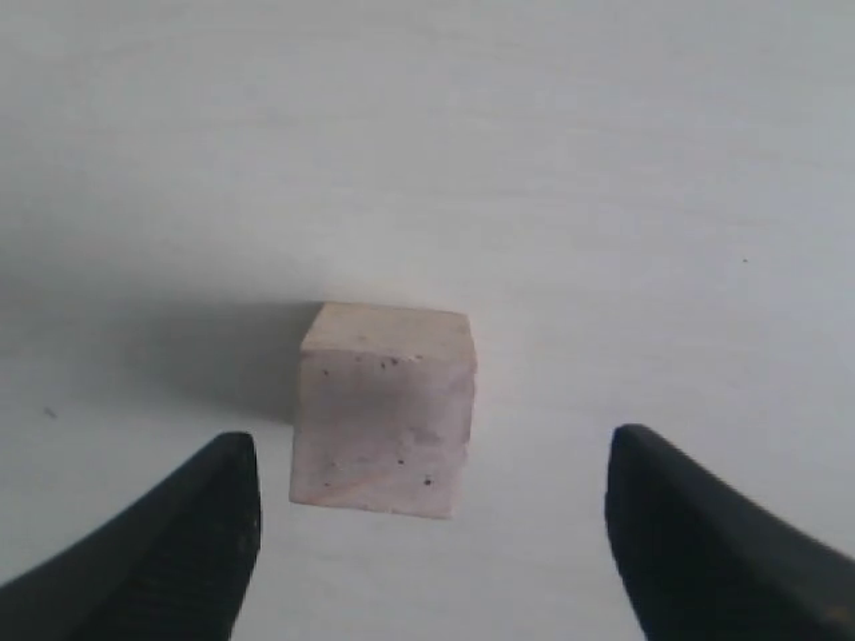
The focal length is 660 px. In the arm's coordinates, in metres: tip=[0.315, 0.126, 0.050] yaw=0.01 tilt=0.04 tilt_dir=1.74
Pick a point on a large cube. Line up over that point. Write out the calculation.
Large cube: at (388, 373)
Spot straight below the gripper: (431, 408)
Gap right in the picture ≈ -0.010 m
Gap up in the picture ≈ 0.008 m
Picture right, in the arm's axes = (cos(yaw), sin(yaw)) = (cos(0.01), sin(0.01)) = (1.000, 0.010)
Picture up, in the arm's axes = (-sin(yaw), cos(yaw)) = (-0.010, 1.000)
Move = gap right × picture right + gap up × picture up = -0.010 × (1.000, 0.010) + 0.008 × (-0.010, 1.000) = (-0.010, 0.008) m
Target = tip + move = (0.315, 0.126) + (-0.010, 0.008) = (0.305, 0.134) m
Length of the move = √((-0.010)² + 0.008²) = 0.013 m
Lined up before the move (within 0.02 m)? 0.013 < 0.02, so yes
